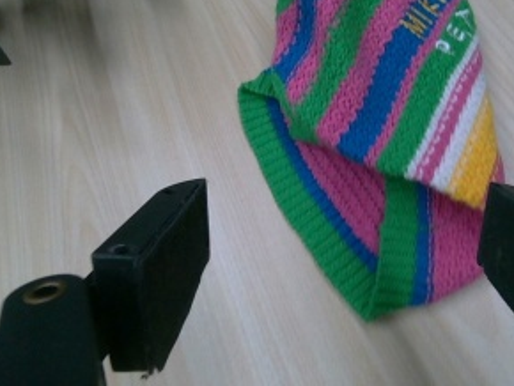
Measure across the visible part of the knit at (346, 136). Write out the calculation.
Actual size ≈ 12.1 cm
Endpoints: (256, 154), (491, 108)
Size in the image = √((491 - 256)² + (154 - 108)²) = 239 px
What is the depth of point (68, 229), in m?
0.227
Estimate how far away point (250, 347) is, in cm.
18.0
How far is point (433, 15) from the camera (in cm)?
19.0
